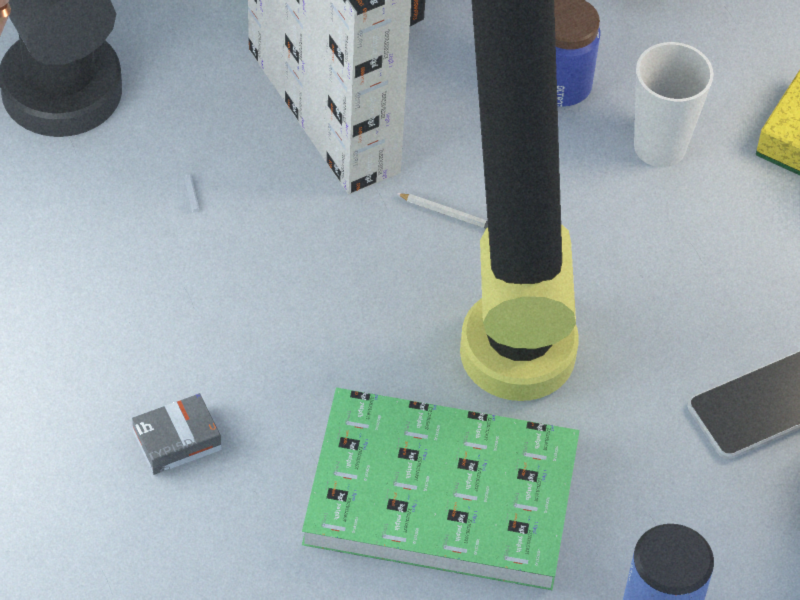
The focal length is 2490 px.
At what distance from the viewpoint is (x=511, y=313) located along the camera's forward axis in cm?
215.8

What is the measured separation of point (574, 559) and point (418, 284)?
0.320 m

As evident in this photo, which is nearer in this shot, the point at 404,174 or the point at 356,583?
the point at 356,583

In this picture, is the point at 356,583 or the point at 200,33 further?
the point at 200,33

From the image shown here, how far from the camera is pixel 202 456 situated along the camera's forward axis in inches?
87.12

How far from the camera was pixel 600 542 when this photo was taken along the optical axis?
2.180 metres

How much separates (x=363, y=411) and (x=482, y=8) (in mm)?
482

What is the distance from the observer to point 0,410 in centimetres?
223.4

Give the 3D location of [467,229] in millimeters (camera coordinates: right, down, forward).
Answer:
(64, -67, 2369)

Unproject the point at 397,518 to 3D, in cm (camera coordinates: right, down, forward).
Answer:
(-0.2, 18.9, 215.7)

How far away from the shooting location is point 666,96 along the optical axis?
95.05 inches

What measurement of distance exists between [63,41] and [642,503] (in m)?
0.683

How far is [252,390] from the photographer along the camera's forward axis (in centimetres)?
225.7

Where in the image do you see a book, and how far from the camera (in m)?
(441, 488), 2.176 m

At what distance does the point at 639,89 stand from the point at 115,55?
513 millimetres

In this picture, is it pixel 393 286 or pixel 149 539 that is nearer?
pixel 149 539

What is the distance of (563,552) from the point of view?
2.173 m

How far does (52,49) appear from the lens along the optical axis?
2314 mm
